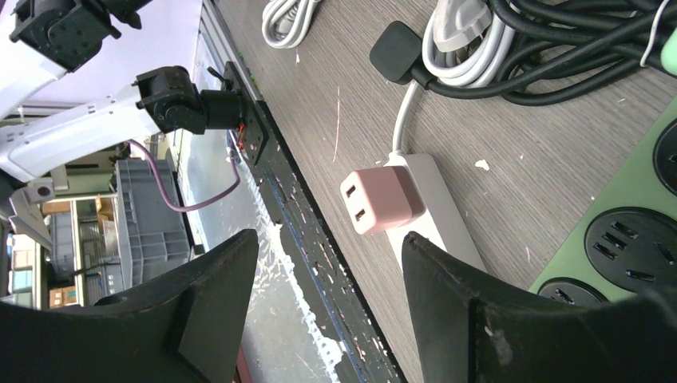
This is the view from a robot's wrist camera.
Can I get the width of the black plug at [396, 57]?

3.4 centimeters.

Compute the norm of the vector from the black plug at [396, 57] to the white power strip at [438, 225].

12.1 centimeters.

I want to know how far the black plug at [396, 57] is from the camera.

24.3 centimeters.

